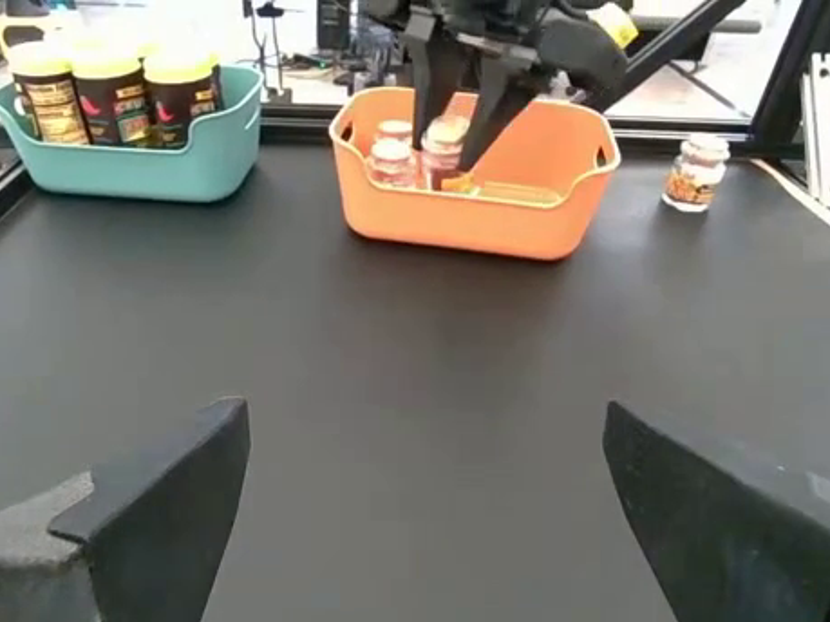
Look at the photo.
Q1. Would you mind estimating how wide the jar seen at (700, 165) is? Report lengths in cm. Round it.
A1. 4

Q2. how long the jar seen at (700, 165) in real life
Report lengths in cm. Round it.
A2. 7

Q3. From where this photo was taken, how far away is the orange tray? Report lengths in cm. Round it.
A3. 52

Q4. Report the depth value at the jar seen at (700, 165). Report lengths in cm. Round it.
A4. 50

